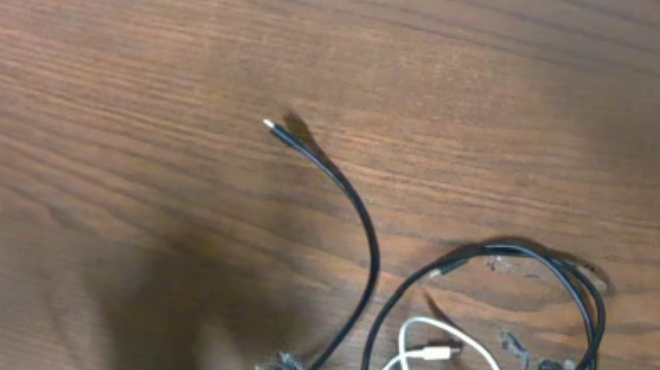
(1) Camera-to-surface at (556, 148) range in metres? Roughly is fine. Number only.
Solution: 0.36
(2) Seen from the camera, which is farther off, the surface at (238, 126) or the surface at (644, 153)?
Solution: surface at (238, 126)
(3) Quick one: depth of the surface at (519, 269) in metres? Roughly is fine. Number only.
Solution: 0.35
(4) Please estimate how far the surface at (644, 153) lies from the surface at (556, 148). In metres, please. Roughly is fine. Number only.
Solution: 0.06
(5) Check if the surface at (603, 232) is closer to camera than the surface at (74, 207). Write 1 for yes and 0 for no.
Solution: 1
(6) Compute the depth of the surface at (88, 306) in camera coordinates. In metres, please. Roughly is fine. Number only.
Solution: 0.40
